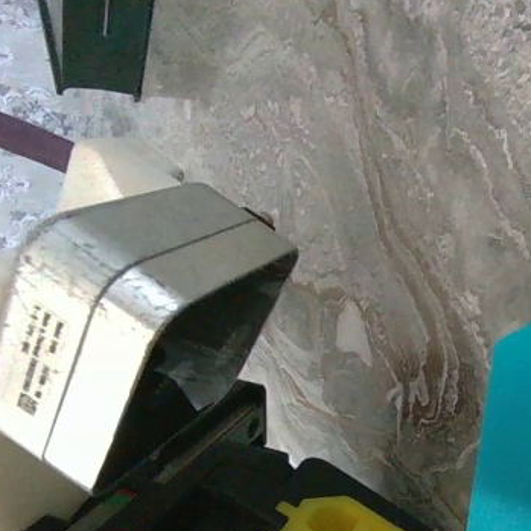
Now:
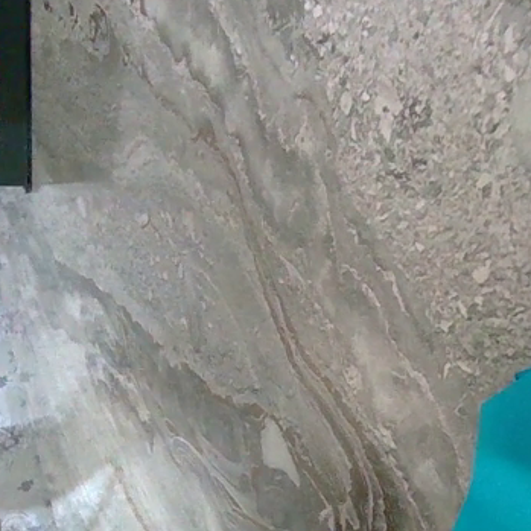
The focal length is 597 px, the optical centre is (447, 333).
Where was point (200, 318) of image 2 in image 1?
[292, 206]
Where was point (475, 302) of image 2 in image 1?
out of view
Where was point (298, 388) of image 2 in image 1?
[386, 264]
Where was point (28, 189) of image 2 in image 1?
[136, 98]
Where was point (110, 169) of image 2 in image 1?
[223, 66]
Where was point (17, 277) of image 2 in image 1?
hidden
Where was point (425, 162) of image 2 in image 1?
out of view
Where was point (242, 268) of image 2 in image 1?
[345, 148]
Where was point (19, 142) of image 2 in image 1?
[136, 49]
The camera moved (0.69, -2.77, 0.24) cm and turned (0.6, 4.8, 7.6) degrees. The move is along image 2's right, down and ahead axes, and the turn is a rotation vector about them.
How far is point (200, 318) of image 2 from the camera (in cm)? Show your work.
In image 1: (292, 206)
Lens distortion: small
Without the rotation = (292, 206) rotated by (-0.6, -4.8, -7.6) degrees = (222, 235)
Parallax in y = 235 - 318 = -83 px
Pixels from centre = 235 - 333 = -98 px
Depth = (focal length * move down - pixels from centre * move ahead) / parallax = (597 * (-2.77) - (-98) * 0.24) / (-83) = (-1653.69 - (-23.52)) / (-83) = -1630.17 / (-83) = 19.6 cm
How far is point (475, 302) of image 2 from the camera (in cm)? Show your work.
In image 1: out of view, so can't triangulate
Estimated depth ~ 10.1 cm
